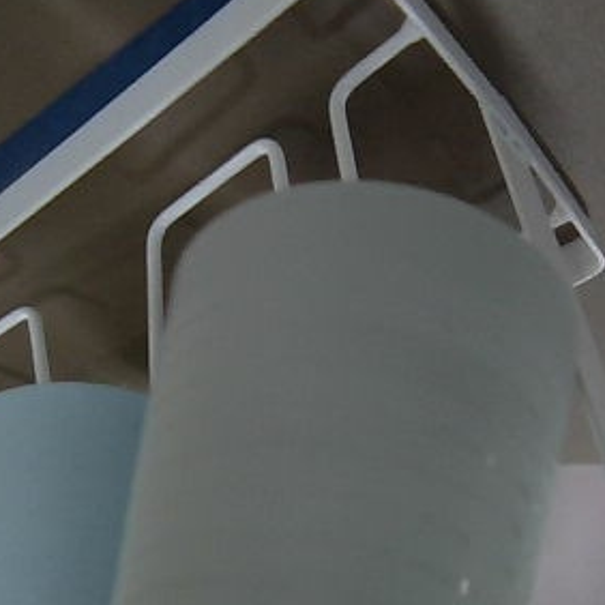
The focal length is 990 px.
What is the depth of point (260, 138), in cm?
24.6
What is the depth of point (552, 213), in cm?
27.2
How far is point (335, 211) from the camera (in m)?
0.159
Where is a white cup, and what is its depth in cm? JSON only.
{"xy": [355, 430], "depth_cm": 14.4}
